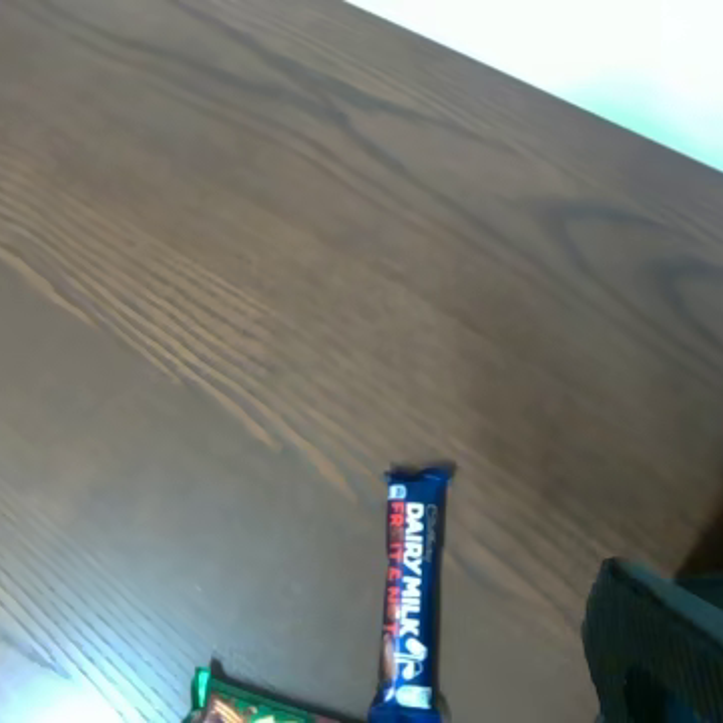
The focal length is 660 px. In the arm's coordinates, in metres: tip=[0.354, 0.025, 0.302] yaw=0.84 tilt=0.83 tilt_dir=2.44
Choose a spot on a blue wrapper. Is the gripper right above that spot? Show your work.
Blue wrapper: pixel (416, 485)
Where the gripper would land: (294, 609)
Offset right in the picture ~ 0.073 m
Offset up in the picture ~ 0.070 m
Picture right, in the arm's axes = (cos(yaw), sin(yaw)) = (cos(0.84), sin(0.84)) = (0.667, 0.745)
Picture up, in the arm's axes = (-sin(yaw), cos(yaw)) = (-0.745, 0.667)
Move = offset right * picture right + offset up * picture up = 0.073 * (0.667, 0.745) + 0.070 * (-0.745, 0.667) = (-0.003, 0.101) m
Goal = tip + move = (0.354, 0.025) + (-0.003, 0.101) = (0.351, 0.126) m
Distance to move = sqrt((-0.003)**2 + 0.101**2) = 0.101 m
Lined up (within 0.02 m)? 0.101 >= 0.02, so no
